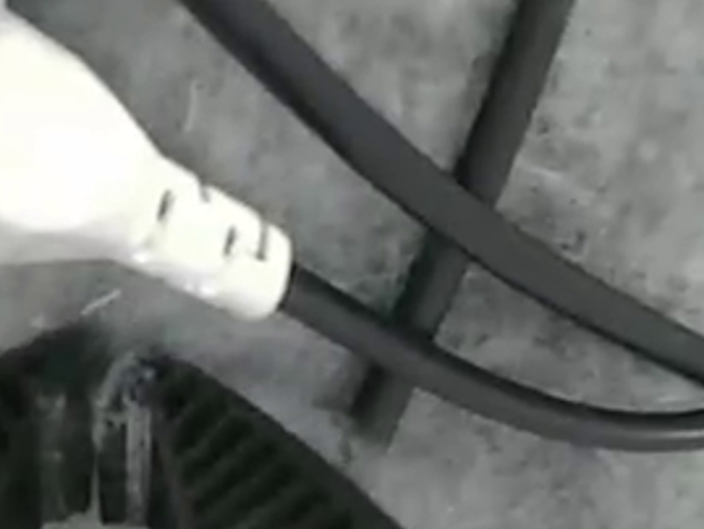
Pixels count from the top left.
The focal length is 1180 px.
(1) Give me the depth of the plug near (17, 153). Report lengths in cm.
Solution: approx. 8.8 cm
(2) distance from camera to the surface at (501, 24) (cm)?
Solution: approx. 11.5 cm
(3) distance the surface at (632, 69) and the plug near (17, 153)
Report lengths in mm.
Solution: approx. 63 mm
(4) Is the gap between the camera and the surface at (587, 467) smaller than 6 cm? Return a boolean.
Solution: false
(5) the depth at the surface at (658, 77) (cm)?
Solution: approx. 12.2 cm
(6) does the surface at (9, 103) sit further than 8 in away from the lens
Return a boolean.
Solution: false
